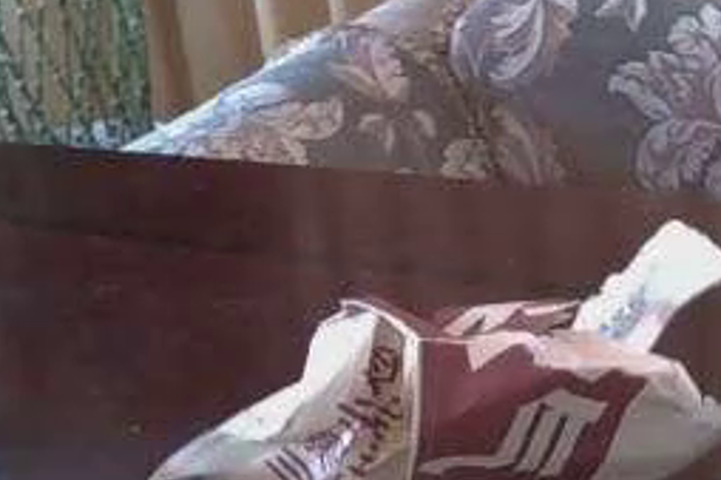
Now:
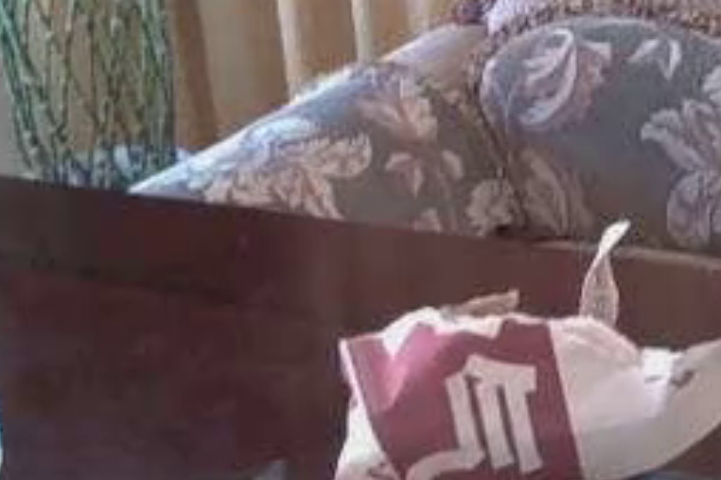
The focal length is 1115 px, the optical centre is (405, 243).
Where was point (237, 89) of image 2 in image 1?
[212, 60]
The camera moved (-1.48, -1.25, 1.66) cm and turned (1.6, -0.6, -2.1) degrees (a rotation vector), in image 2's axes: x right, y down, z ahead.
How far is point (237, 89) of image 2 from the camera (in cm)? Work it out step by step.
Match in image 1: (212, 60)
Lens distortion: small
With the camera's turn undone = (212, 60) rotated by (-1.6, 0.6, 2.1) degrees = (231, 85)
Shift in x = 231 - 237 = -6 px, too small to triangulate
Depth ≈ 268.5 cm
